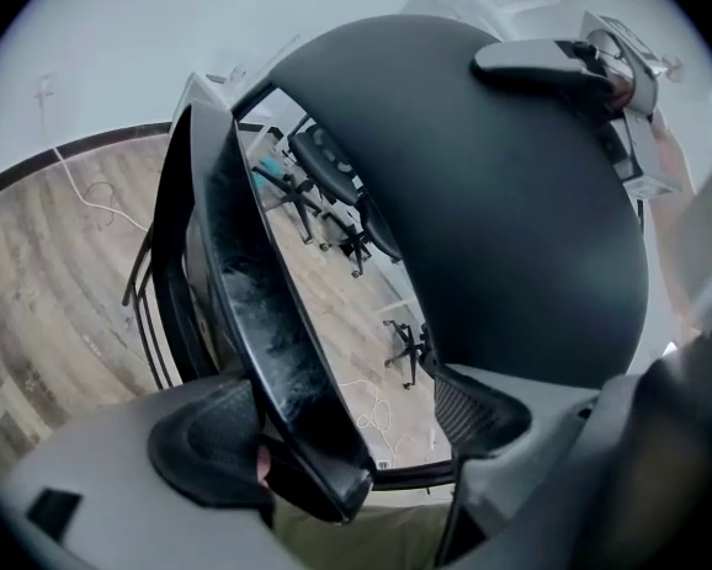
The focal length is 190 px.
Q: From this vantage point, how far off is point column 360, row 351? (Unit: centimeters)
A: 133
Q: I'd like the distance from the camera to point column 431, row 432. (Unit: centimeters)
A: 167
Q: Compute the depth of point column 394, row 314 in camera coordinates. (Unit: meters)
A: 2.04
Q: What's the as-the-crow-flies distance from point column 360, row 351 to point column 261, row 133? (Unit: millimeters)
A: 1624
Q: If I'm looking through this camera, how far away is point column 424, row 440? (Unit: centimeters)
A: 151
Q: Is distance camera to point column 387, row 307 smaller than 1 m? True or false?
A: false
